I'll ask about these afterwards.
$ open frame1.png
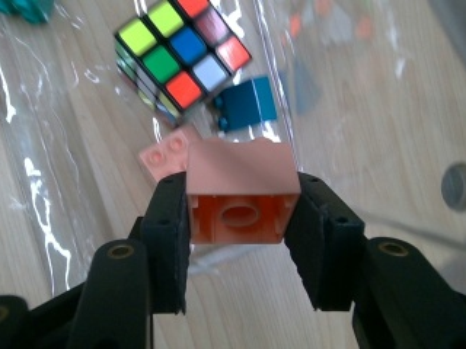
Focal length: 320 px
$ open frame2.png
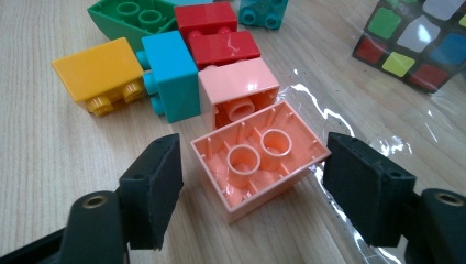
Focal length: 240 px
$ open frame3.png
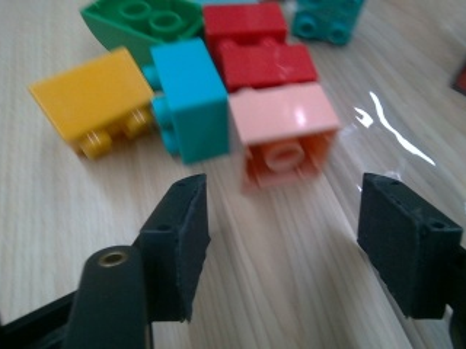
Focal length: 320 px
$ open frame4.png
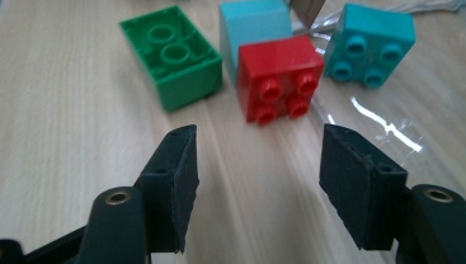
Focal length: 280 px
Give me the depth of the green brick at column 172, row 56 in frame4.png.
12.7 centimeters
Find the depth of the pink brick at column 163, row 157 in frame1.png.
20.2 centimeters
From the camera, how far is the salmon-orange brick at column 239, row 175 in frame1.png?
8.7 centimeters
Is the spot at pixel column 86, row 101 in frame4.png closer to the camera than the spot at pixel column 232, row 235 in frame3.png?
no
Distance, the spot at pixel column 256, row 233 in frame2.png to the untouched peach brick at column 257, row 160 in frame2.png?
4.0 centimeters
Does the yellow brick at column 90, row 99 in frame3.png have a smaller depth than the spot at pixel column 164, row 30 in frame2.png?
yes
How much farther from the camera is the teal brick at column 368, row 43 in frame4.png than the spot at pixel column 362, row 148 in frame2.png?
4.5 centimeters
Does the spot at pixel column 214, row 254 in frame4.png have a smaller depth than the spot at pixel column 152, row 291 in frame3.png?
no
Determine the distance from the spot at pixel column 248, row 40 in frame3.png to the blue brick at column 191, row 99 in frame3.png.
3.9 centimeters
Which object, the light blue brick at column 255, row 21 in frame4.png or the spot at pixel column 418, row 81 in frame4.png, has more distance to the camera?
the spot at pixel column 418, row 81 in frame4.png
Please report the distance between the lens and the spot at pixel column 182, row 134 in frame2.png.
12.4 centimeters
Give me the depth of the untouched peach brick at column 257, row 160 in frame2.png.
8.0 centimeters
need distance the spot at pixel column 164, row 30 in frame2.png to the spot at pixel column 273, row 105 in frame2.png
8.1 centimeters
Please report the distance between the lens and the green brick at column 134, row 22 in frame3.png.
13.5 centimeters
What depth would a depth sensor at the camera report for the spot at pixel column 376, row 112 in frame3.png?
13.8 centimeters
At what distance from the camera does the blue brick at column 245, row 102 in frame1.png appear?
21.9 centimeters
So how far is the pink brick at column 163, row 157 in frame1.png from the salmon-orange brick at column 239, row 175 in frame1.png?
12.5 centimeters
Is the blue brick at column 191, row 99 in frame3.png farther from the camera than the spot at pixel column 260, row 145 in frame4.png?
no
